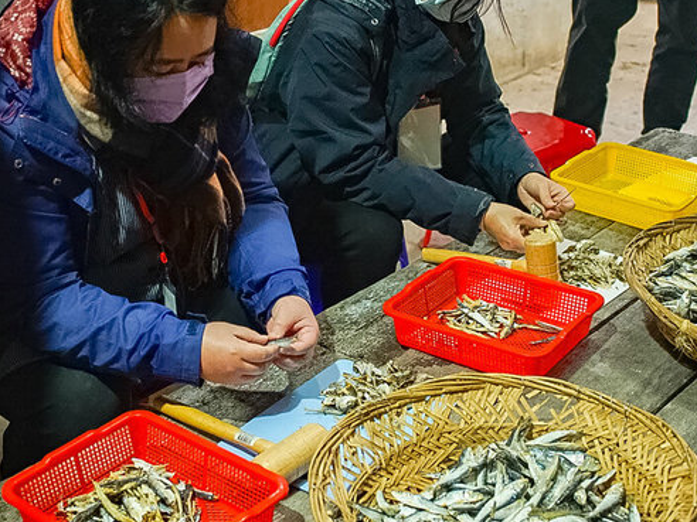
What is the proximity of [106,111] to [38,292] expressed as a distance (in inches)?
16.0

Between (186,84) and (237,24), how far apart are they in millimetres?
295

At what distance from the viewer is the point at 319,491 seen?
1680 mm

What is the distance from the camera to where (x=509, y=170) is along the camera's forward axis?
126 inches

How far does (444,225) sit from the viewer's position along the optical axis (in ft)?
9.58

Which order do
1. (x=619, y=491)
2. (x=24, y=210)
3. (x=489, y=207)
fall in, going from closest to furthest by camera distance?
(x=619, y=491) → (x=24, y=210) → (x=489, y=207)

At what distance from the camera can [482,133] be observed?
3.36 meters

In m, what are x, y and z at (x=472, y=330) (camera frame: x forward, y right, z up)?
(2.40, 0.28, -0.16)

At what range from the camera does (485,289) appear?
2.58m

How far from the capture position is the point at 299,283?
250 cm

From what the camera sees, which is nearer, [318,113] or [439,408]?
[439,408]

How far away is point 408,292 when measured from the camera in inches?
95.1

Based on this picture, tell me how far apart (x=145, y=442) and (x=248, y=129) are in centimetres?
99

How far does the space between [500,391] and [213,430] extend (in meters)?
0.55

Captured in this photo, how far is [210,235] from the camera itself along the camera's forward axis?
254cm

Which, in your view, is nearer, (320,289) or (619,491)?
(619,491)

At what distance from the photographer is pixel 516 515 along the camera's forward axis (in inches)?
66.2

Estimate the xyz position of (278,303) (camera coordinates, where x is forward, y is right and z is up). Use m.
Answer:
(2.39, -0.16, -0.10)

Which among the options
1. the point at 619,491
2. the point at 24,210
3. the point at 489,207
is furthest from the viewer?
the point at 489,207

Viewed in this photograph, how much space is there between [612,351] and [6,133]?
137 cm

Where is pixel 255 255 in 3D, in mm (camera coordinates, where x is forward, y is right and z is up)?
(2566, -227, 14)

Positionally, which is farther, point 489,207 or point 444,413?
point 489,207

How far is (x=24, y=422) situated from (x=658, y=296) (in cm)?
142
